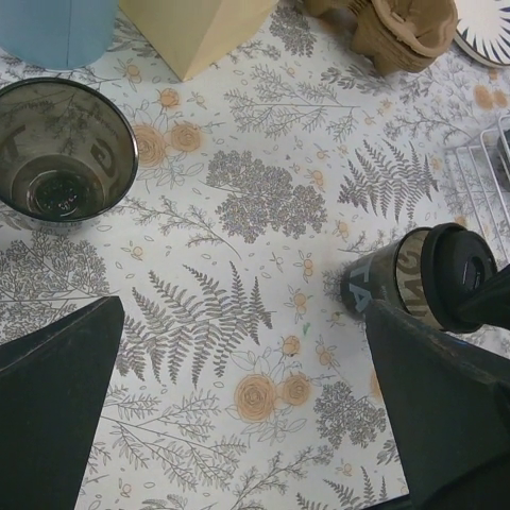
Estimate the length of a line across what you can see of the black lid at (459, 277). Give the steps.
Physical span ≈ 8.3 cm
Opposite edges: (459, 225), (459, 332)
Apparent span = 332 − 225 = 107 px
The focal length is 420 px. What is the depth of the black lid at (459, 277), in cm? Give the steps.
Depth = focal length × physical span / apparent span = 420 × 8.3 / 107 = 32.6 cm
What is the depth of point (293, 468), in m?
0.36
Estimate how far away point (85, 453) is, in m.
0.12
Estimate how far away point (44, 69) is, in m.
0.34
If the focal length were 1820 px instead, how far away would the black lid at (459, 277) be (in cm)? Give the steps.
Depth = focal length × physical span / apparent span = 1820 × 8.3 / 107 = 141.2 cm
